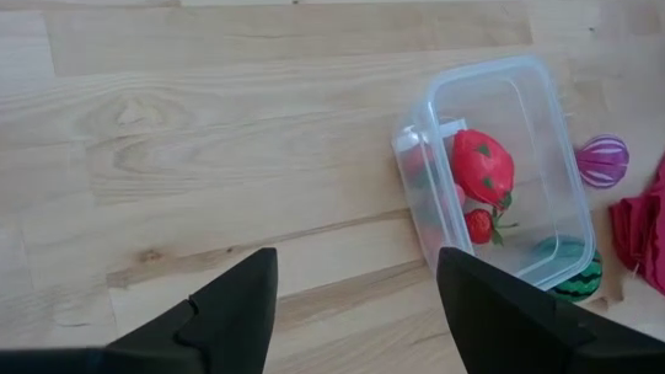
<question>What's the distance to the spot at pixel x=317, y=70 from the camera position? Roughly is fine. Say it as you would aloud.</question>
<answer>Thirty-four centimetres.</answer>
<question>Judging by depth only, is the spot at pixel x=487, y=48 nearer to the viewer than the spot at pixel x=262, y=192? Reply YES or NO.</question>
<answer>NO.</answer>
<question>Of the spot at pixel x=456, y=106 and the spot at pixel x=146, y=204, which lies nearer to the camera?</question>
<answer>The spot at pixel x=146, y=204.</answer>
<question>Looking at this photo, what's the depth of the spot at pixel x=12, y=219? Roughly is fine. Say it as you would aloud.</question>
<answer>Twenty-five centimetres.</answer>
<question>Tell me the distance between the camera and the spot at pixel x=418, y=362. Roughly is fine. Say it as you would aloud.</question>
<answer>Thirty-five centimetres.</answer>
